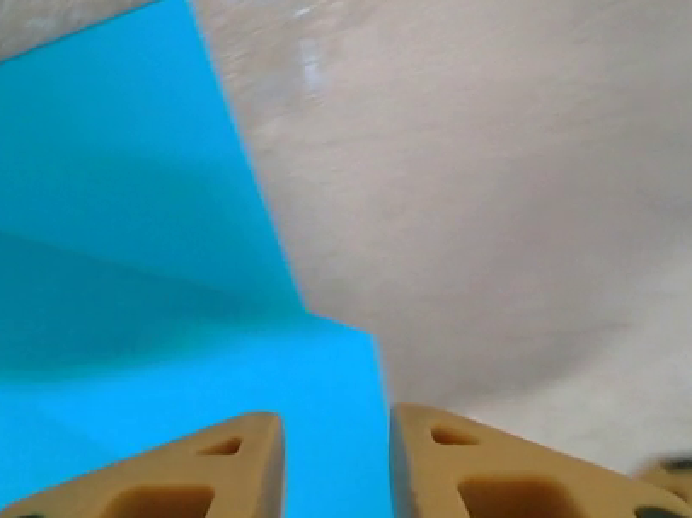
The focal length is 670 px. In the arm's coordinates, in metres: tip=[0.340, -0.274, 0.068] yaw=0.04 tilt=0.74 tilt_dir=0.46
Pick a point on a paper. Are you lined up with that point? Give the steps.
Paper: pixel (45, 302)
Spot straight below the gripper: (162, 326)
Offset right in the image: about -0.023 m
Offset up in the image: about 0.010 m
Image right, in the arm's axes = (cos(yaw), sin(yaw)) = (cos(0.04), sin(0.04)) = (0.999, 0.040)
Image up, in the arm's axes = (-sin(yaw), cos(yaw)) = (-0.040, 0.999)
Move = offset right * image right + offset up * image up = -0.023 * (0.999, 0.040) + 0.010 * (-0.040, 0.999) = (-0.023, 0.009) m
New position = tip + move = (0.340, -0.274) + (-0.023, 0.009) = (0.317, -0.265) m
Distance to move = sqrt((-0.023)^2 + 0.009^2) = 0.025 m
Lined up (within 0.02 m)? 0.025 >= 0.02, so no
